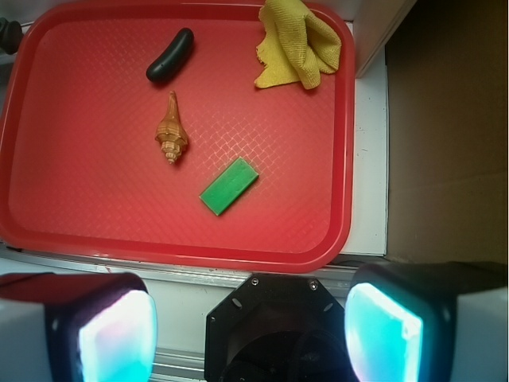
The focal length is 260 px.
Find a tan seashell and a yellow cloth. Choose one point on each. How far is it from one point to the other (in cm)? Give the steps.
Tan seashell: at (172, 134), depth ≈ 27.1 cm
Yellow cloth: at (298, 43), depth ≈ 26.0 cm
Difference across the image ≈ 15.8 cm
Depth difference = 27.1 - 26.0 = 1.1 cm
Total distance = sqrt(difference across the image^2 + depth difference^2) = sqrt(15.8^2 + 1.1^2) = 15.8 cm
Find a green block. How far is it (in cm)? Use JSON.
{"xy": [228, 185], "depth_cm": 28.3}
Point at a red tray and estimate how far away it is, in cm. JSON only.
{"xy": [48, 120], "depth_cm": 30.1}
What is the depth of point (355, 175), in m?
0.292
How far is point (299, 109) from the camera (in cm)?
29.9
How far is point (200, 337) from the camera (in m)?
0.277
